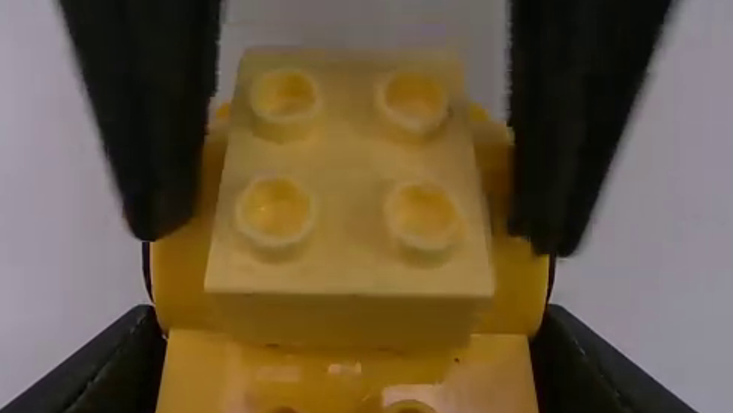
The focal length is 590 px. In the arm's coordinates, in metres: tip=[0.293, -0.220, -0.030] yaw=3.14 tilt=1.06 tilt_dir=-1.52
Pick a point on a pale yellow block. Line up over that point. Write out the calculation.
Pale yellow block: pixel (354, 155)
Going straight down, the gripper lands at: (340, 341)
Offset right in the image ≈ 0.006 m
Offset up in the image ≈ 0.014 m
Image right, in the arm's axes = (cos(yaw), sin(yaw)) = (cos(3.14), sin(3.14)) = (-1.000, 0.002)
Image up, in the arm's axes = (-sin(yaw), cos(yaw)) = (-0.002, -1.000)
Move = offset right × image right + offset up × image up = 0.006 × (-1.000, 0.002) + 0.014 × (-0.002, -1.000) = (-0.006, -0.014) m
New position = tip + move = (0.293, -0.220) + (-0.006, -0.014) = (0.287, -0.234) m
Length of the move = √((-0.006)² + (-0.014)²) = 0.015 m
Lined up to begin with (within 0.02 m)? 0.015 < 0.02, so yes
